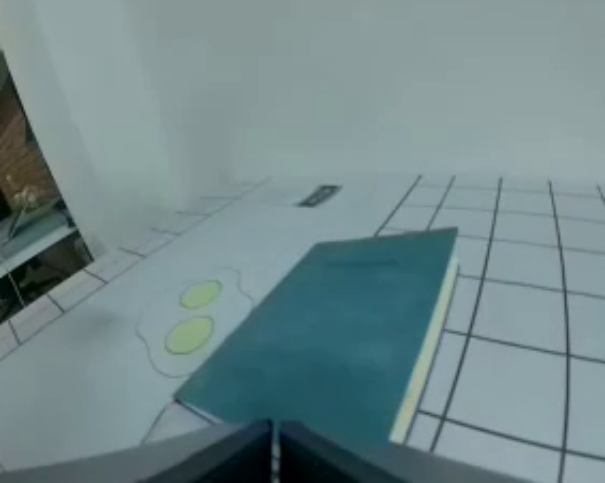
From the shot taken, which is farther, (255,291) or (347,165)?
(347,165)

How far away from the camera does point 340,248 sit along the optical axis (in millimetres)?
324

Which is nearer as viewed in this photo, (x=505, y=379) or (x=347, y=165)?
(x=505, y=379)

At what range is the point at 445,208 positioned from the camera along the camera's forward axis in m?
0.385

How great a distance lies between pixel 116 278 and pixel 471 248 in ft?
1.424

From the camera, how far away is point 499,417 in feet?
0.520

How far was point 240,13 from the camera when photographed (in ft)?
1.629

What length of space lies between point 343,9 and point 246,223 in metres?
0.348

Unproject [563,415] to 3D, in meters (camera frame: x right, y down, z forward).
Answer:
(0.155, 0.099, 0.147)

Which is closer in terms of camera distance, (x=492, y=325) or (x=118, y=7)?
(x=492, y=325)

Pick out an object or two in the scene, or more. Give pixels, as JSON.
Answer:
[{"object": "notebook", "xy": [328, 321]}]

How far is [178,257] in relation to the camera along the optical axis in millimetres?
415

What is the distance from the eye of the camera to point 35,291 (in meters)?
1.958

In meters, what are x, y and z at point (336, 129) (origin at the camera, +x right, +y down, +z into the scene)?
(0.058, -0.189, 0.530)

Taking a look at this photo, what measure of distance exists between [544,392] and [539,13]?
415 mm

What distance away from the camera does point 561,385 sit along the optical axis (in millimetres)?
163

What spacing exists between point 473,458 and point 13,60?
120.9cm

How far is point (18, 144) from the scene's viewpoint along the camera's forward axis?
142.8 centimetres
